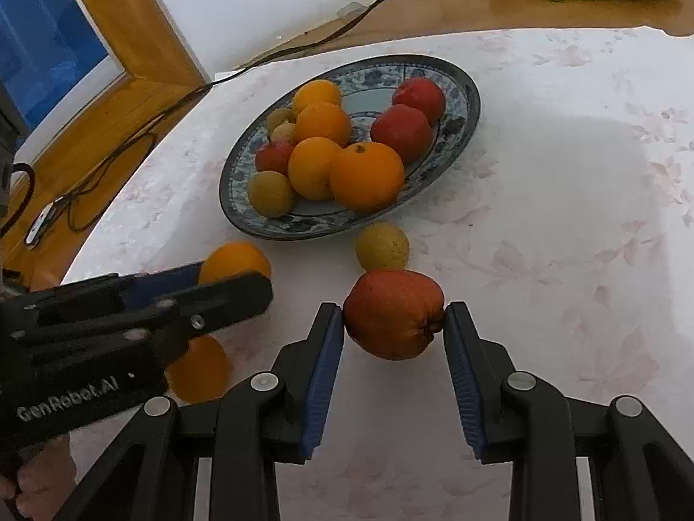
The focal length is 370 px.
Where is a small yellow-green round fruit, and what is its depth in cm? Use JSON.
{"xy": [381, 246], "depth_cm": 15.4}
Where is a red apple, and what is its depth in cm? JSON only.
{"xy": [393, 322], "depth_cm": 10.9}
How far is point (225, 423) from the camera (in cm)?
6.2
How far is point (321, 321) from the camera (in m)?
0.106
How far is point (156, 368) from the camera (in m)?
0.079
